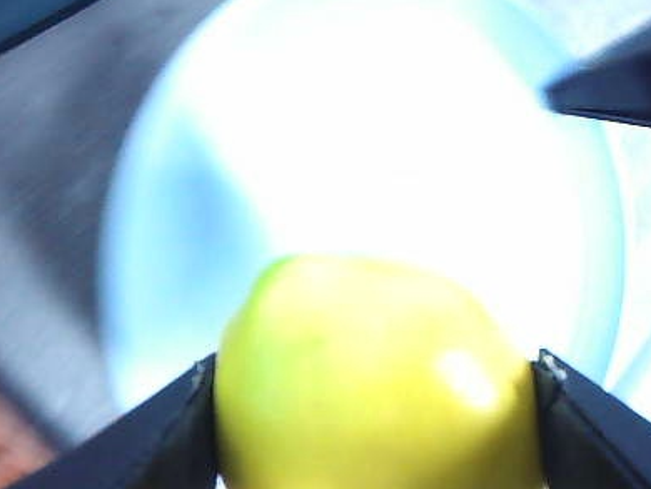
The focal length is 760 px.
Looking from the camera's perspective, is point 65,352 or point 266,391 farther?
point 65,352

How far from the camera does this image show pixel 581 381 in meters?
0.104

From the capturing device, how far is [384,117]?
0.906 feet

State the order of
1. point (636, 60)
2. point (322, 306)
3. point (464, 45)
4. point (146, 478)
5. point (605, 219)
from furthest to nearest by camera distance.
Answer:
point (605, 219) → point (464, 45) → point (636, 60) → point (322, 306) → point (146, 478)

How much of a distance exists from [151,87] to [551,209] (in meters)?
0.175

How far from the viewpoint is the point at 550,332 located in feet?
0.996

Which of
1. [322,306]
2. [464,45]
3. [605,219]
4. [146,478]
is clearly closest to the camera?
[146,478]

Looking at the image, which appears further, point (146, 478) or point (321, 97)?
point (321, 97)

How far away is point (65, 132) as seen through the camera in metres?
0.311

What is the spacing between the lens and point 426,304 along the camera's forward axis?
110mm

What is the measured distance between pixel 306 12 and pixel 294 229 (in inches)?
3.00

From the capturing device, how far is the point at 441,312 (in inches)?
4.32

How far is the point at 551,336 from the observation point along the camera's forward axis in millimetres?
305

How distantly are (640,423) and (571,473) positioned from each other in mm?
11

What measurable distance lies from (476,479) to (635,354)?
34.4 cm

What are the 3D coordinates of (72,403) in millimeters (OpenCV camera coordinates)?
(-94, 59, 293)

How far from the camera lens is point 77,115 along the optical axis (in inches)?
12.37

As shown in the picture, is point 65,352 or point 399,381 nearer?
point 399,381

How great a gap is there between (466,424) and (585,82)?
0.184 m

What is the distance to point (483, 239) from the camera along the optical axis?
28.3 centimetres

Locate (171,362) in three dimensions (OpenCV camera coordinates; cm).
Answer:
(-5.4, 4.2, 27.4)

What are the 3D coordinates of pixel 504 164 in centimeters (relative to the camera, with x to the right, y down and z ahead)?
(6.9, -3.1, 28.5)
